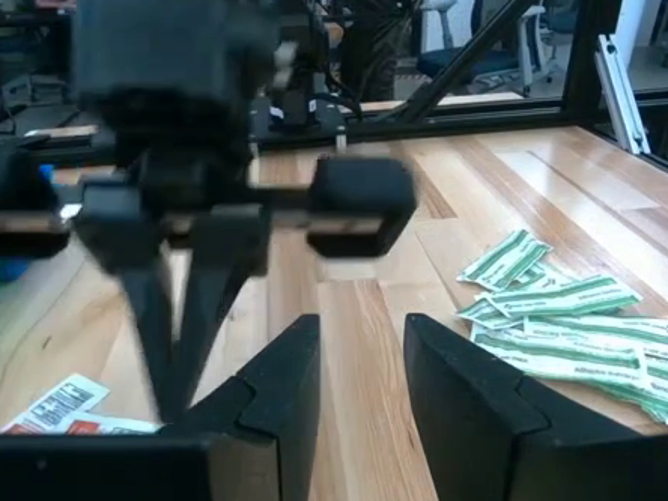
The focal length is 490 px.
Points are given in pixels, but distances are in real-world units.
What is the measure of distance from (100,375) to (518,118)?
1.791 feet

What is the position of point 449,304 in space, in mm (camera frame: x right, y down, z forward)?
(75, 35, 319)

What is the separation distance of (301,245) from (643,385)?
24.4 cm

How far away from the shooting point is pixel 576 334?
28.0 centimetres

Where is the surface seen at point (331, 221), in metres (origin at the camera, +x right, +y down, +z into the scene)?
(-0.001, -0.012, 0.198)

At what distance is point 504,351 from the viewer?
0.900 ft

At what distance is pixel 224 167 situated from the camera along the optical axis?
19.2 centimetres

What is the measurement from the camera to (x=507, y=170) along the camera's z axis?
1.656 ft

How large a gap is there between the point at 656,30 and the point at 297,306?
452.1 cm

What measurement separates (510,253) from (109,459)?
35.9 cm

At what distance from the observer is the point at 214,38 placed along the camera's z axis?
0.150 metres

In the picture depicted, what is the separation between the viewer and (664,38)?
12.175 feet

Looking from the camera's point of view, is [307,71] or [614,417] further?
[307,71]

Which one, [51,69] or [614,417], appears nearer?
[614,417]

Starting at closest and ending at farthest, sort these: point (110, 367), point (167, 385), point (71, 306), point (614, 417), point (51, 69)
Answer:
point (167, 385), point (614, 417), point (110, 367), point (71, 306), point (51, 69)

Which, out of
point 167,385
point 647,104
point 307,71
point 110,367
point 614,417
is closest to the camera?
point 167,385

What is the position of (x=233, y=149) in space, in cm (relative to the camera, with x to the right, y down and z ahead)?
(-3.9, -3.9, 18.9)

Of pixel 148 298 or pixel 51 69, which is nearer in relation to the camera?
pixel 148 298

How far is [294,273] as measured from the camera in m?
0.359

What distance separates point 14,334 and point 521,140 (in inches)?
21.36

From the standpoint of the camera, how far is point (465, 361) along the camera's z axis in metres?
0.081

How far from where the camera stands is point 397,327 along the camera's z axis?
0.990 feet

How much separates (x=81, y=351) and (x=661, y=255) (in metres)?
0.403
